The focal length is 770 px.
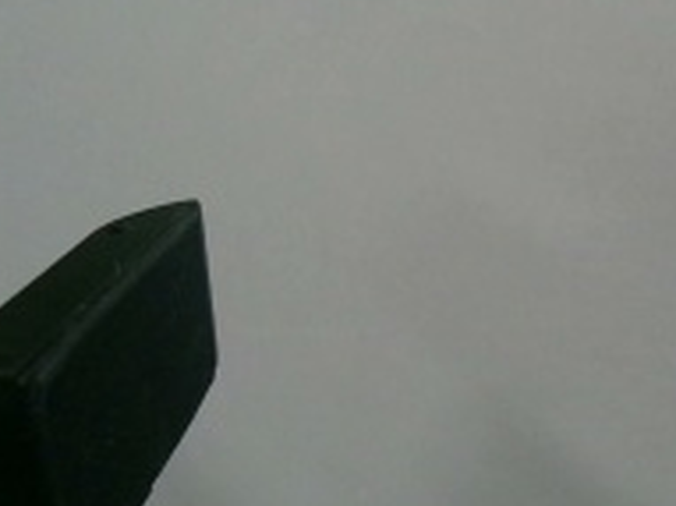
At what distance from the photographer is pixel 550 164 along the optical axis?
0.719 feet

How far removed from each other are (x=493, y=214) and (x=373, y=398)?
6.2 cm

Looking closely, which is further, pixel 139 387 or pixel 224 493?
pixel 224 493

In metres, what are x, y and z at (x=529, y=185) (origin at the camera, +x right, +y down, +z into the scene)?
(0.056, -0.019, 0.218)

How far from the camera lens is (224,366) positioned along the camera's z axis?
8.78 inches

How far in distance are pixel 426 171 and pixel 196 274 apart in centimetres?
14.6

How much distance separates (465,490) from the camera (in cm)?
18.6

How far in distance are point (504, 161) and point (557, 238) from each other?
0.031 metres

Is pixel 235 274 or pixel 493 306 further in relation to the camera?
pixel 235 274

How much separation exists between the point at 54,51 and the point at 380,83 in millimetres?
137

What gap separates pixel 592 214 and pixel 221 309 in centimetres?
11.0

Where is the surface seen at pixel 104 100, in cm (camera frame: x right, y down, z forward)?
(-8.2, -5.5, 29.0)

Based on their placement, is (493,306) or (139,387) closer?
(139,387)

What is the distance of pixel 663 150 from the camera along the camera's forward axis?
20.9 centimetres

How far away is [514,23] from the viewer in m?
0.249

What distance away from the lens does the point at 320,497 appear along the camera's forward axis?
7.74 inches

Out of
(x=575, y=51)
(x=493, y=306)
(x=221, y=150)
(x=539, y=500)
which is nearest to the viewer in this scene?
(x=539, y=500)

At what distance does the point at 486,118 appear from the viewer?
23.4 cm

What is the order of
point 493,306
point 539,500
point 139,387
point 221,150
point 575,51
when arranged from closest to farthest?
point 139,387 < point 539,500 < point 493,306 < point 575,51 < point 221,150

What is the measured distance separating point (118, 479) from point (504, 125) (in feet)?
0.583

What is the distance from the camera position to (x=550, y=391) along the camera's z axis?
7.45 inches

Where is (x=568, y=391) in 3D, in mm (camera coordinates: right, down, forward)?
(57, 35, 188)

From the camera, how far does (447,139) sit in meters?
0.235
